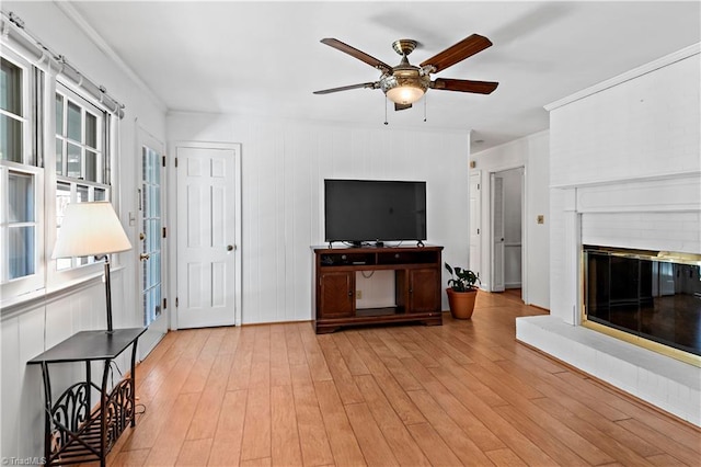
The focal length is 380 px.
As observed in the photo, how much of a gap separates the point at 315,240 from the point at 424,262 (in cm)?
132

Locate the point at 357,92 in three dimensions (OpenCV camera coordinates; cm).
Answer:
(7, -133, 362)

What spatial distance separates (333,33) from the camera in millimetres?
2480

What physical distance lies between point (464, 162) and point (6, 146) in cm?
462

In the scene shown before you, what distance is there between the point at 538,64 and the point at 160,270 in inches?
160

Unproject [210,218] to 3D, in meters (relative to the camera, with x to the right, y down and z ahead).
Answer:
(-1.60, -0.17, 4.38)

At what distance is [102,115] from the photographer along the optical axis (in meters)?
2.74

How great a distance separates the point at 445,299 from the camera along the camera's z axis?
5.09 meters

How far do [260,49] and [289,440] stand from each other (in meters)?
2.55

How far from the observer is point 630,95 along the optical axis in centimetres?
315

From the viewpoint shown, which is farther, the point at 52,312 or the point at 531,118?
the point at 531,118

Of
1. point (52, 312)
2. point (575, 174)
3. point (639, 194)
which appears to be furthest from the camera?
point (575, 174)

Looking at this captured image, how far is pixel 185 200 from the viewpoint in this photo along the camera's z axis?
4297 mm

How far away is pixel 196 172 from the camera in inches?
170

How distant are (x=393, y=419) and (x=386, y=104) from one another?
2942 millimetres

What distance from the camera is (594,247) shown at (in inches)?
142

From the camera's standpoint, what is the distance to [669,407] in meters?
2.43

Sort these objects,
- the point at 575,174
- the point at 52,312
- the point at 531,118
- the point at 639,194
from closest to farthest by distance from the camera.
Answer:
the point at 52,312
the point at 639,194
the point at 575,174
the point at 531,118

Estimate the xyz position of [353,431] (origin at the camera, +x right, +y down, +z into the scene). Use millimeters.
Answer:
(16, 1162, 2248)

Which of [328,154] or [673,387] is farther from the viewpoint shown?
[328,154]

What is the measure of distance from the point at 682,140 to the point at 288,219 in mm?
3673

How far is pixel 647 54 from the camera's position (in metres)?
2.79

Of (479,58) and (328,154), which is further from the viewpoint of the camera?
(328,154)
